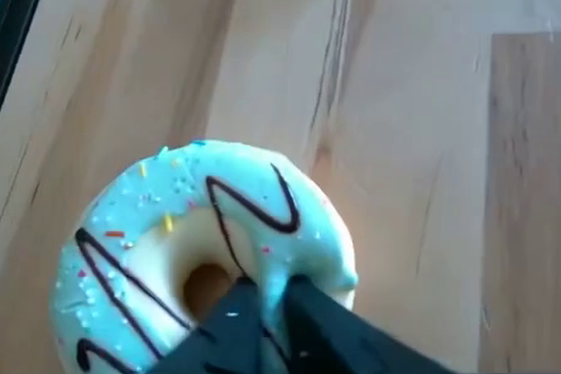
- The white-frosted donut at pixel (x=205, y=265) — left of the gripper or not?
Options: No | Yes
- Yes
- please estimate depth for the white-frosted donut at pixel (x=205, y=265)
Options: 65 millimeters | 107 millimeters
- 107 millimeters
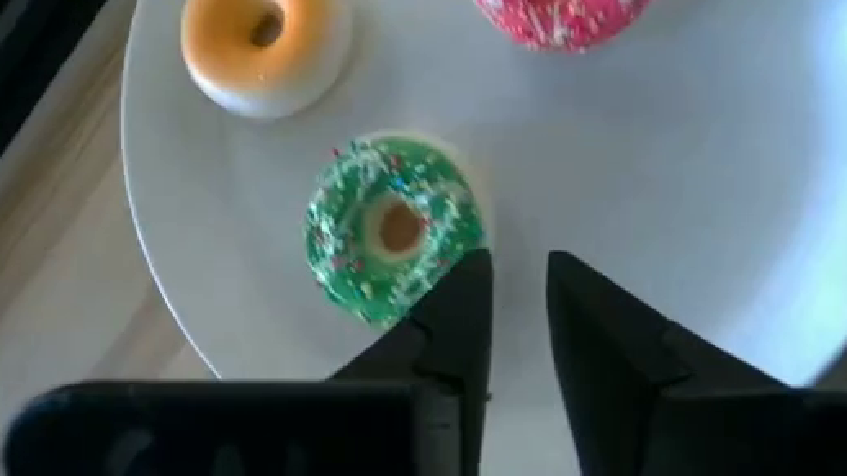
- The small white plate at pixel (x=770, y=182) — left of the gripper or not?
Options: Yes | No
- No
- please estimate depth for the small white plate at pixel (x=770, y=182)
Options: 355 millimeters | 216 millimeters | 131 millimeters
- 131 millimeters
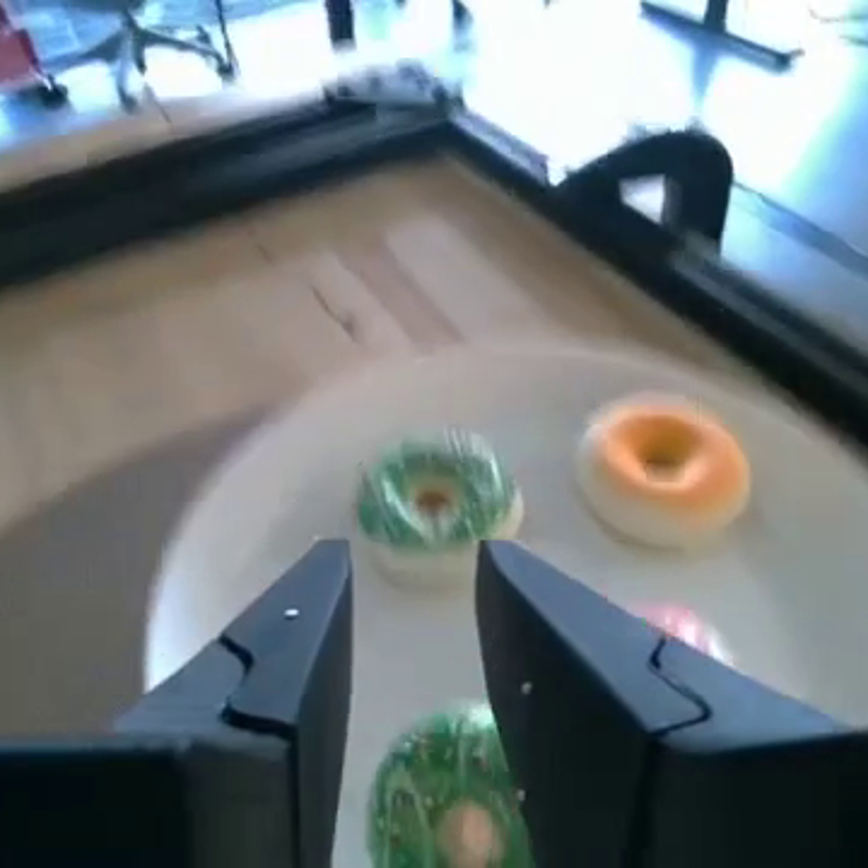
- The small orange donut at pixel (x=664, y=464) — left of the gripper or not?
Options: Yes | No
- No
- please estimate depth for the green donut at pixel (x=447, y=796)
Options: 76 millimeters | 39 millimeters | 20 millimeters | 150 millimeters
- 150 millimeters
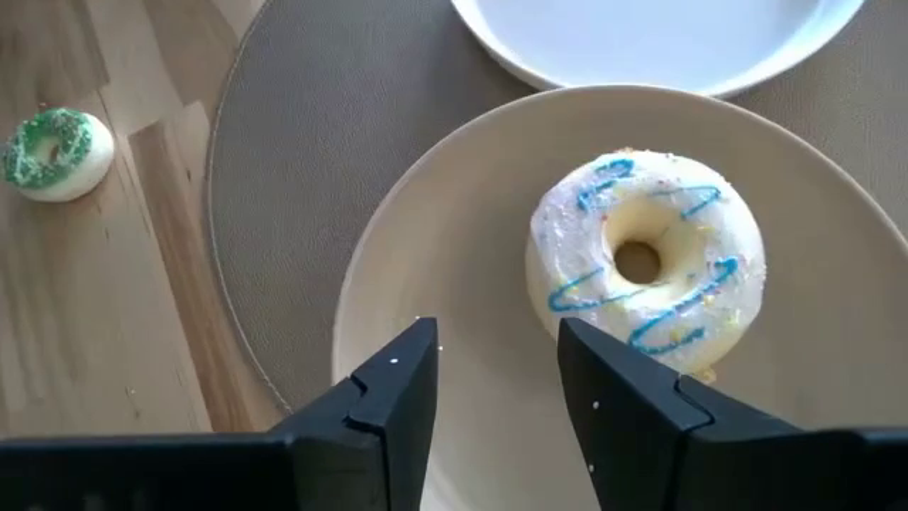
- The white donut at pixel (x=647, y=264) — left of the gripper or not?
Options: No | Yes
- No
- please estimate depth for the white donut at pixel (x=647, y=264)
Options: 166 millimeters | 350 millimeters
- 166 millimeters
